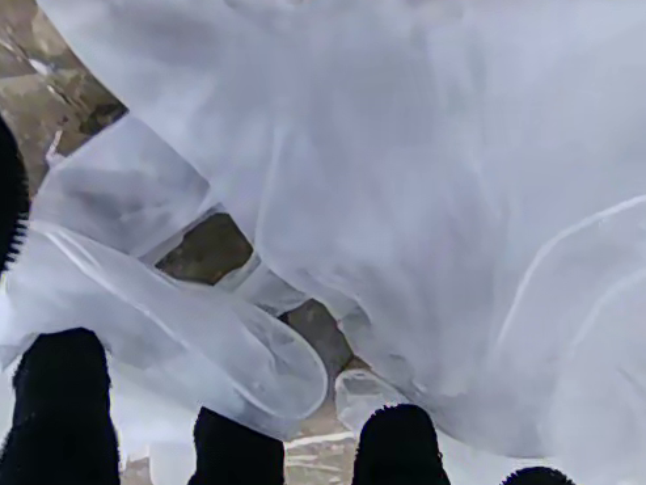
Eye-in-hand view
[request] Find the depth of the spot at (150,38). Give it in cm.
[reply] 10.9 cm.
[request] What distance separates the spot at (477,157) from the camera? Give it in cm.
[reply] 12.9 cm.
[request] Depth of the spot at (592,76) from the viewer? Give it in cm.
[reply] 12.6 cm.
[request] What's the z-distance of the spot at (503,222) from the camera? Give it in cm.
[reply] 14.2 cm.
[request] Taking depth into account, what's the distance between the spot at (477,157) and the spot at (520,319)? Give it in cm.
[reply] 4.7 cm.
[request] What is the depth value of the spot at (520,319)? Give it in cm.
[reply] 16.1 cm.
